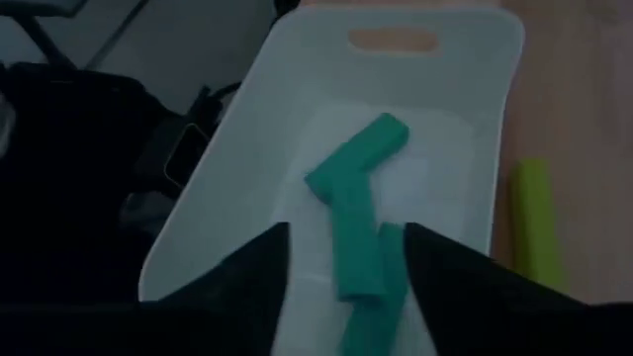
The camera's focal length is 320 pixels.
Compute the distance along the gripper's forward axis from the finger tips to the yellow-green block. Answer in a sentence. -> I'd say 55mm.
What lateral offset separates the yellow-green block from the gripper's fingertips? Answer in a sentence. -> I'd say 105mm to the right.
